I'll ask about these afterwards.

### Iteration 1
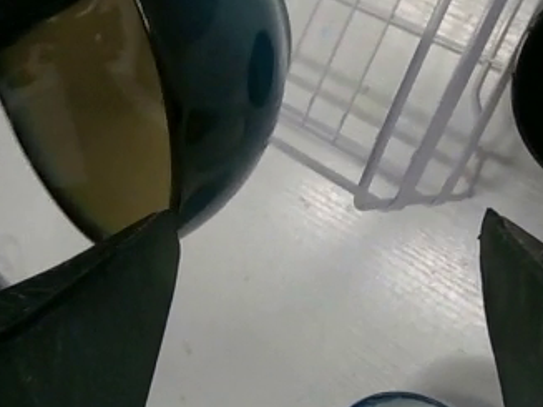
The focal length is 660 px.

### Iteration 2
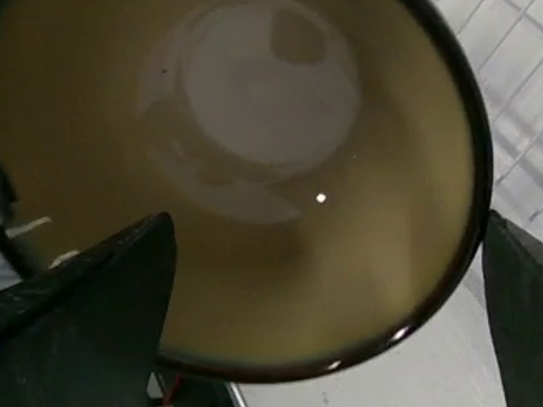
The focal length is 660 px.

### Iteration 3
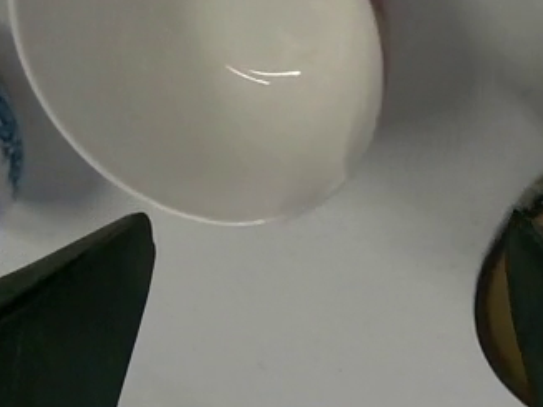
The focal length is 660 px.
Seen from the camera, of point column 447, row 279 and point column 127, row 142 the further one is point column 447, row 279.
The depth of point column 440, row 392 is 31.4 cm.
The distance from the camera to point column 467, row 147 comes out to 23.4 cm.
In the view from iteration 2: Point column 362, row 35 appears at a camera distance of 14.7 cm.
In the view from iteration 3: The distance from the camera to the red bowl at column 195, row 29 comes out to 24.8 cm.
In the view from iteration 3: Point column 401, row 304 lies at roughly 29.0 cm from the camera.
